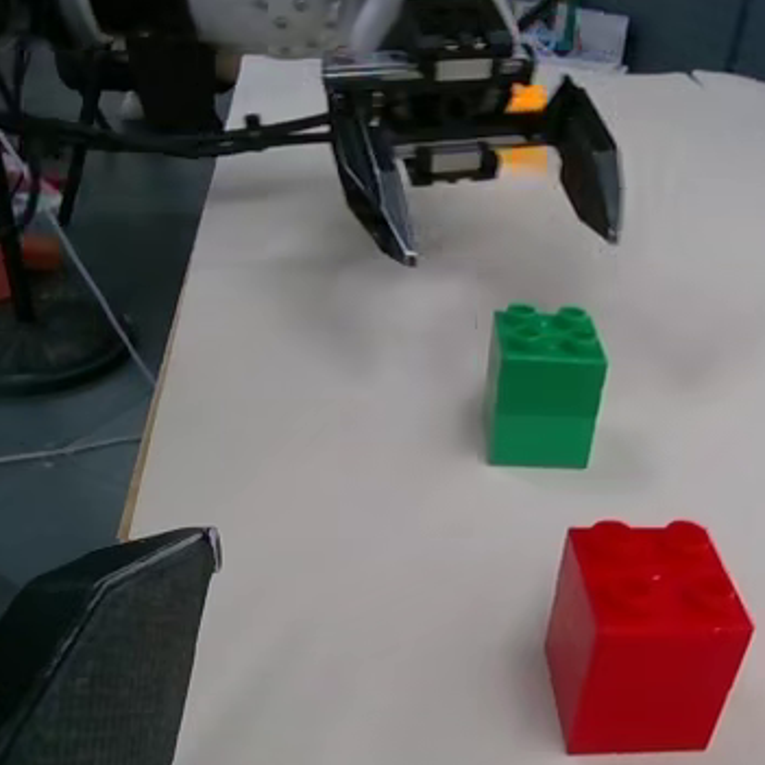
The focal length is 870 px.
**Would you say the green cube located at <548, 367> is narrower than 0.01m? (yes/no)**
no

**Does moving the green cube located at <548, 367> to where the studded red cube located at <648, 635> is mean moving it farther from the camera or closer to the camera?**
closer

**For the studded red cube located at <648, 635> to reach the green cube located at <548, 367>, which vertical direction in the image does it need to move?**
up

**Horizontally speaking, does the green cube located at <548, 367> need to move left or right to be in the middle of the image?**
left

